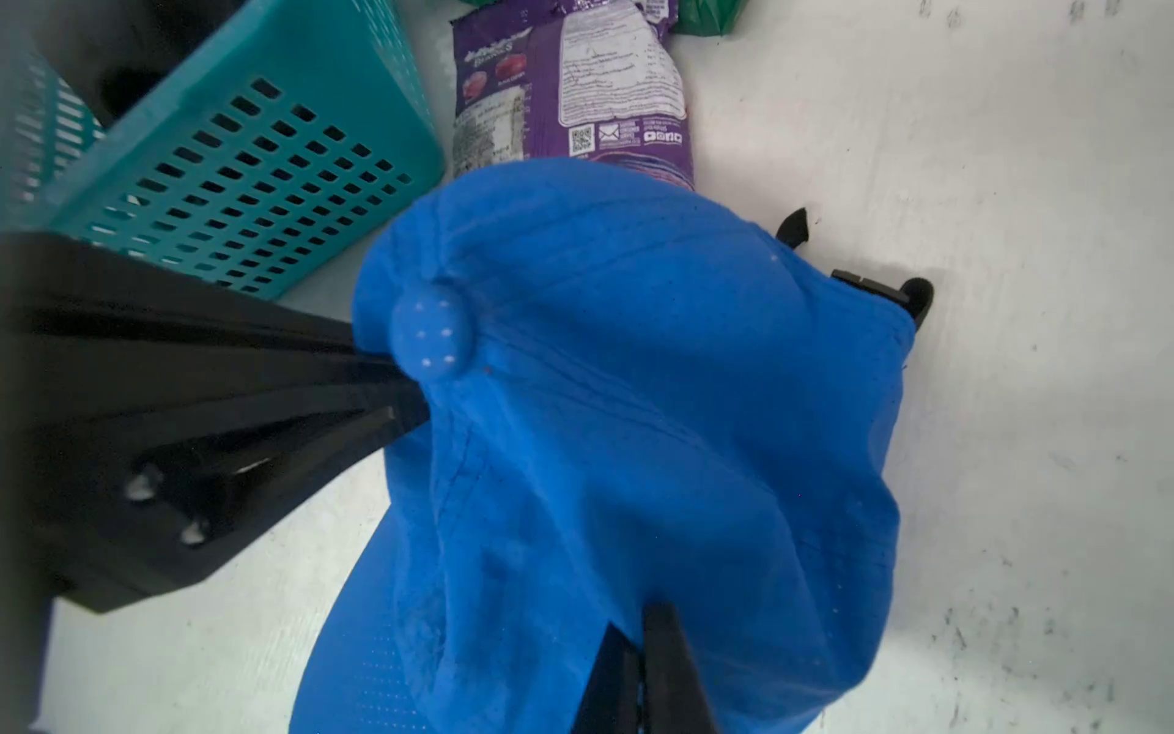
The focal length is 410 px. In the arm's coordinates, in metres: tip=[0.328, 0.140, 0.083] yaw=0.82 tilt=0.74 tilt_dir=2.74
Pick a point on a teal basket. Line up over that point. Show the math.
Teal basket: at (254, 166)
Where the gripper would land: (669, 558)
Error right in the picture ≈ -0.156 m
Error up in the picture ≈ 0.145 m
Picture right, in the arm's axes = (cos(yaw), sin(yaw)) = (cos(0.82), sin(0.82)) = (0.682, 0.731)
Picture up, in the arm's axes = (-sin(yaw), cos(yaw)) = (-0.731, 0.682)
Move = error right × picture right + error up × picture up = -0.156 × (0.682, 0.731) + 0.145 × (-0.731, 0.682) = (-0.212, -0.015) m
Target = tip + move = (0.328, 0.140) + (-0.212, -0.015) = (0.116, 0.125) m
Distance to move = √((-0.212)² + (-0.015)²) = 0.213 m
Lined up before the move (within 0.02 m)? 0.213 ≥ 0.02, so no
